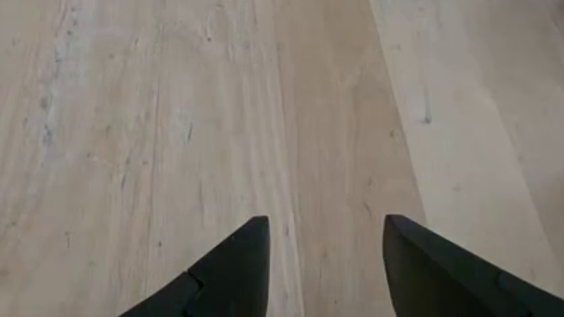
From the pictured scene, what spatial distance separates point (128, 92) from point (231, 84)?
0.038m

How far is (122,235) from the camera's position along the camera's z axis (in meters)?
0.133

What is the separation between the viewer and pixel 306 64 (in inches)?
7.11

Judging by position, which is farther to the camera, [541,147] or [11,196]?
[541,147]

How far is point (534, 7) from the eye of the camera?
0.230m

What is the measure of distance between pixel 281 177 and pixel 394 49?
8.6 centimetres

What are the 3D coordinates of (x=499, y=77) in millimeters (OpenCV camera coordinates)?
(99, -37, 198)

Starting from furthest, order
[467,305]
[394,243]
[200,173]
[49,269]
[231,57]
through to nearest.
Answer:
[231,57] > [200,173] > [49,269] > [394,243] > [467,305]

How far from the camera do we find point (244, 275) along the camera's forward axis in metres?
0.073

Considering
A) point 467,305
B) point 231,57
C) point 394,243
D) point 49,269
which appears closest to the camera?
point 467,305

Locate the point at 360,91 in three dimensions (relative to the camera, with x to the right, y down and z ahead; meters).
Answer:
(0.032, -0.028, 0.179)

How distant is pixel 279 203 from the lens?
147 millimetres

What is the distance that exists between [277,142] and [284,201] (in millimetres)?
23

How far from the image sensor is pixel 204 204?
0.142 meters

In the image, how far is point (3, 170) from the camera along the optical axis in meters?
0.136

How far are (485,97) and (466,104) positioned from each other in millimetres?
11

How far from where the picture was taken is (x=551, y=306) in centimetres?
6.1

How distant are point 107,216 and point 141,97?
0.047 m

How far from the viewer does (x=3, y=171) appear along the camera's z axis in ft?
0.446

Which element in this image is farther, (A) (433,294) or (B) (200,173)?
(B) (200,173)

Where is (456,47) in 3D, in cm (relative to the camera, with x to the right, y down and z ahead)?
(8.1, -5.2, 20.2)

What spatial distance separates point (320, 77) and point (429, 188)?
0.201ft

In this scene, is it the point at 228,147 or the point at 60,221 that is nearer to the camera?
the point at 60,221
